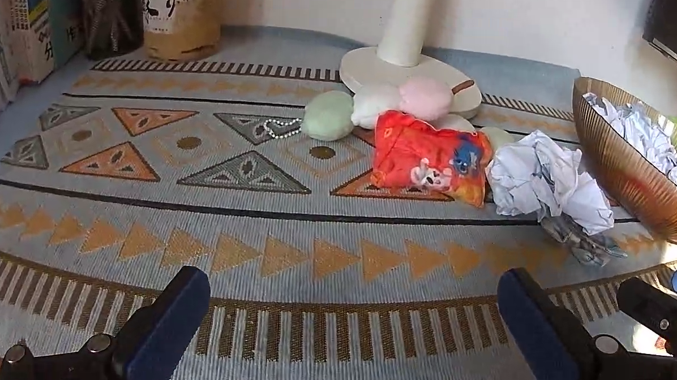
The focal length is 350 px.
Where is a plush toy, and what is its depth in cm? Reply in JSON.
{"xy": [327, 115], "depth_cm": 24.7}
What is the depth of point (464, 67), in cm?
44.2
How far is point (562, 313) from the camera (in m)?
0.072
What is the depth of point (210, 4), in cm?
31.4
